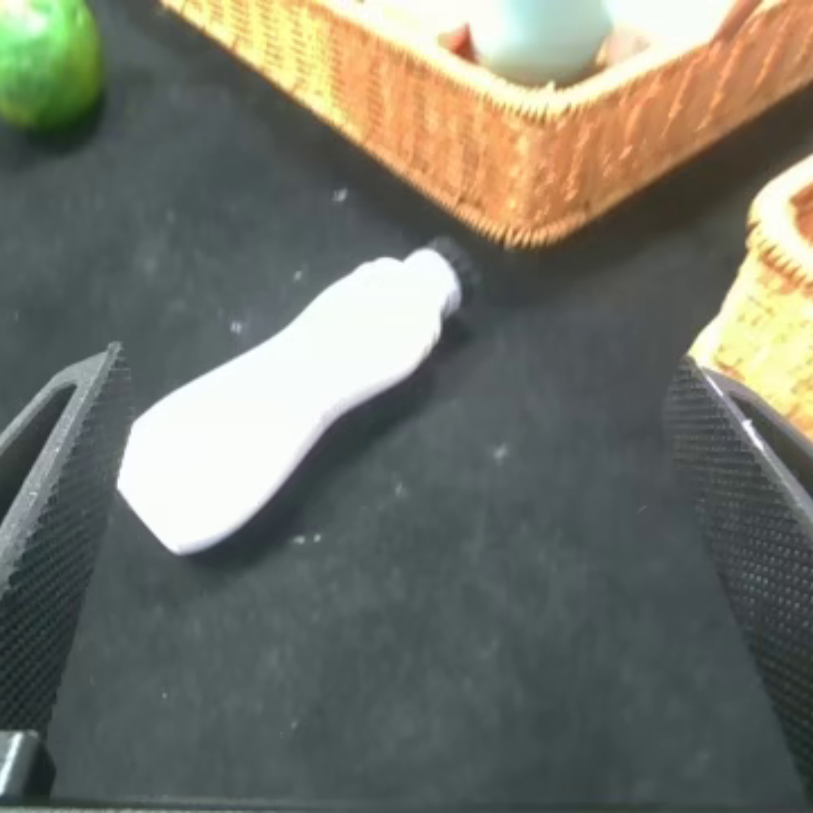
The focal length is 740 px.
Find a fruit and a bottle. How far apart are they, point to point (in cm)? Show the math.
Fruit: pixel (32, 55), depth ≈ 36.0 cm
Bottle: pixel (281, 407), depth ≈ 23.9 cm
Offset across the image ≈ 22.0 cm
Depth offset = 36.0 - 23.9 = 12.1 cm
Straight-line distance = √(offset across the image² + depth offset²) = √(22.0² + 12.1²) = 25.1 cm
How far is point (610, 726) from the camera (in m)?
0.200
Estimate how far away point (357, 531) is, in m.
0.242
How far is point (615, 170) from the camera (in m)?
0.313
